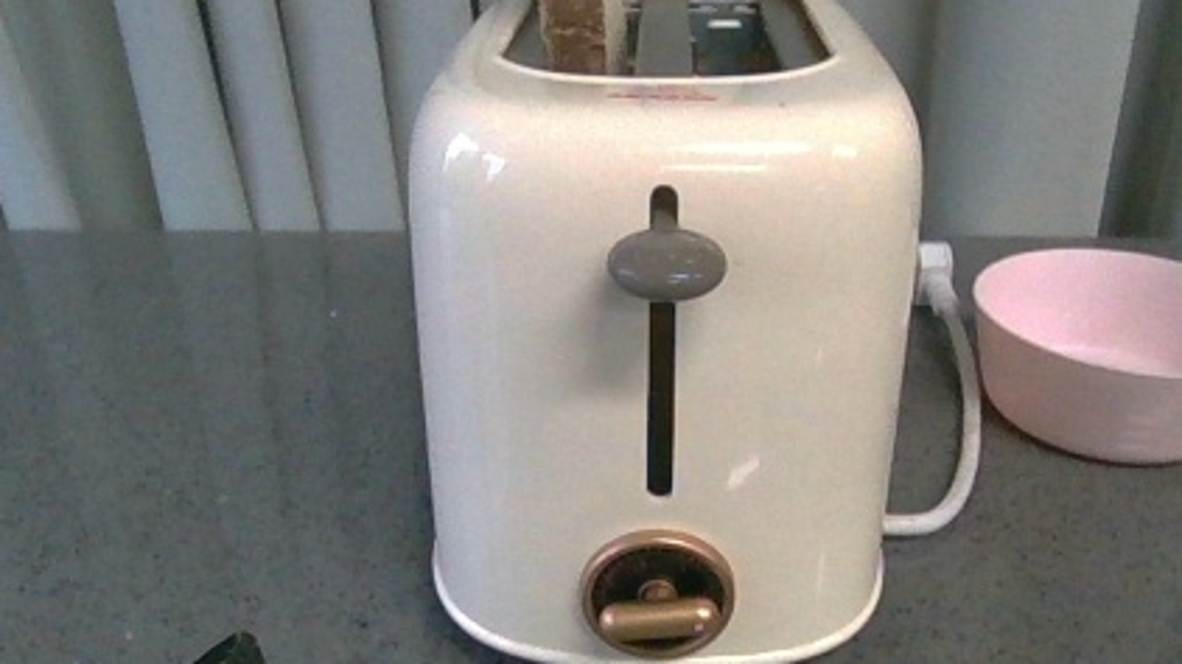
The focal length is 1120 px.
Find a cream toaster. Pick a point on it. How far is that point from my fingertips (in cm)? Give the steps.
Where the fingertips would meet: at (713, 649), depth: about 10.2 cm
Cream toaster: at (662, 256), depth: about 22.6 cm
Ahead = object depth - fingertip depth = 22.6 - 10.2 = 12.4 cm
Right of the fingertips: about 0.1 cm
Down from the fingertips: about -5.3 cm
Straight-line distance = sqrt(ahead^2 + right^2 + down^2) = sqrt(12.4^2 + 0.1^2 + (-5.3)^2) = 13.5 cm
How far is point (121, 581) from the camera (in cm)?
36.5
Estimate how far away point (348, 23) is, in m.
0.59
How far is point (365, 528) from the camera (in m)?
0.39
